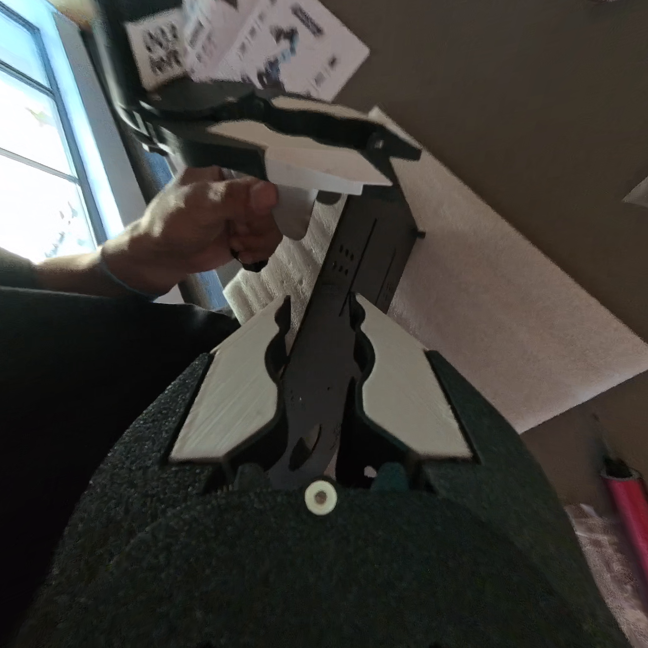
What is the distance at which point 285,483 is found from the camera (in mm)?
213

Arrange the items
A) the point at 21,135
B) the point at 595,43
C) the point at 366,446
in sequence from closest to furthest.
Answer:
the point at 366,446 < the point at 595,43 < the point at 21,135

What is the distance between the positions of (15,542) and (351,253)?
259 millimetres

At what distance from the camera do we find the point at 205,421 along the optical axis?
70 millimetres

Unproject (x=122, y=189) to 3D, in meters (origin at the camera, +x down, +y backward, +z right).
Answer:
(-1.125, -2.280, -1.688)

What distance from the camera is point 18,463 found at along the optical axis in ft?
0.550

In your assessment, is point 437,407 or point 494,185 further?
point 494,185

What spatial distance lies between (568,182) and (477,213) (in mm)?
61

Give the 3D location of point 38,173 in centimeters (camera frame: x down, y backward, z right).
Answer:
(-119.9, -216.2, -227.0)

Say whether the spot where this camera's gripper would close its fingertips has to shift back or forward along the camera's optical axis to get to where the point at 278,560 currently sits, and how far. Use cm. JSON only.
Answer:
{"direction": "back", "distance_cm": 10.9}

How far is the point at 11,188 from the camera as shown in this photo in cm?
195.9

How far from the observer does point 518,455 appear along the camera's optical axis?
0.063 m

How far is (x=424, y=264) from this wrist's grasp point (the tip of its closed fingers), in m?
0.141

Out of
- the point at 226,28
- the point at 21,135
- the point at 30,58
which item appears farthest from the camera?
the point at 30,58

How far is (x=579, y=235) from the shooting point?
0.657 ft

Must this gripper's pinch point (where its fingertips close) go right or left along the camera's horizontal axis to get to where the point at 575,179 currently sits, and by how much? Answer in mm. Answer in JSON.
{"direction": "right", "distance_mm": 188}

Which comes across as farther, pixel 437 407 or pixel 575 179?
pixel 575 179

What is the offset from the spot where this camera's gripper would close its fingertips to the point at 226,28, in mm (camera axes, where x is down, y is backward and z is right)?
(-408, -236, -139)

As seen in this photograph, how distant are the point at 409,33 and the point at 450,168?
0.486ft

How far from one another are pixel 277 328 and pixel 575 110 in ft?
0.917

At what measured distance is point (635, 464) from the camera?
182 mm

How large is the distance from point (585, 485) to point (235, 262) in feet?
1.346

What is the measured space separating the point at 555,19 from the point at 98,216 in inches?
117.68

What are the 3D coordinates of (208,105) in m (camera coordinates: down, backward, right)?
(-0.122, -0.151, -0.064)

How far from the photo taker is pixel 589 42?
20.0 centimetres

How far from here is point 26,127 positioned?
89.08 inches
